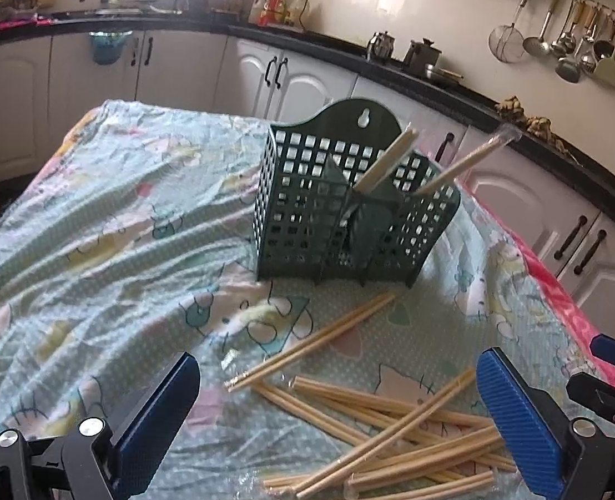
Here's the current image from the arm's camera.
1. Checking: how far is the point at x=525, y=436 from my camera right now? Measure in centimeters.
Maybe 7 cm.
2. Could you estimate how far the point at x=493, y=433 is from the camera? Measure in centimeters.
Roughly 21 cm.
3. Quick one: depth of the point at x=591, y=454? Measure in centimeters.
Somewhere near 5 cm.
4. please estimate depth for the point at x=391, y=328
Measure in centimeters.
30 cm or so.
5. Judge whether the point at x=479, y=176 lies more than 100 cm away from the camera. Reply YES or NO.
NO
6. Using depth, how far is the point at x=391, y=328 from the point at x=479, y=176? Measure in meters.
About 0.64 m apart.
